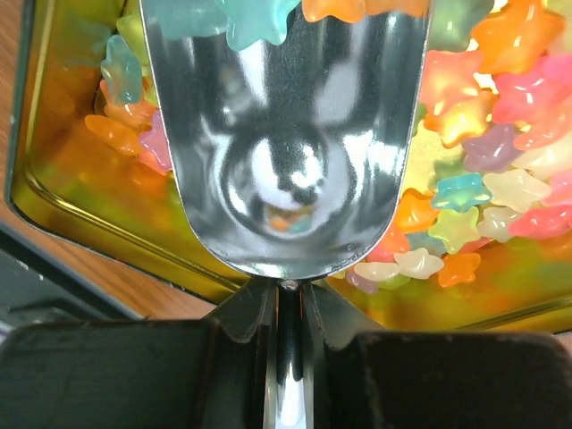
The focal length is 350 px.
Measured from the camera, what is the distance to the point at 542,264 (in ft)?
0.440

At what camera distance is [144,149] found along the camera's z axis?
0.136m

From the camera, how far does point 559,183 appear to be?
119mm

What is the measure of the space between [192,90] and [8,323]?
1.113 feet

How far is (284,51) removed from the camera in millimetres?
76

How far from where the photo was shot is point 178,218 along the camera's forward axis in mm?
141

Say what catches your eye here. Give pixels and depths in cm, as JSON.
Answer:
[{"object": "scoop", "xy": [286, 134], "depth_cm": 8.3}, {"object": "gold tray", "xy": [54, 179], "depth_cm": 11.2}, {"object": "candies", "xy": [500, 191], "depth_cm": 12.8}]

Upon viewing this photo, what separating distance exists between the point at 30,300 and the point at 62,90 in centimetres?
26.5

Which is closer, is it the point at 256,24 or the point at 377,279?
the point at 256,24

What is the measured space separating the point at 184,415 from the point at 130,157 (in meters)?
0.130

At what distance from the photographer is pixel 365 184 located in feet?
0.289

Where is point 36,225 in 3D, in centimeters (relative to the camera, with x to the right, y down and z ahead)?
(-8.0, 0.2, 10.8)

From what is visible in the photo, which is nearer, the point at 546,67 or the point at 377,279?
the point at 546,67

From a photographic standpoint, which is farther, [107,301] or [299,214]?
[107,301]

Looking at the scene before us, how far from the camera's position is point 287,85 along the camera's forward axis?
79mm

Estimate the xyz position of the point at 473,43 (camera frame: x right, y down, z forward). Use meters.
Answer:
(0.049, -0.048, 0.094)

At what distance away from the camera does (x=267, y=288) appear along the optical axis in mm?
104

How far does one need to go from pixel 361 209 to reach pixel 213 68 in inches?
1.92
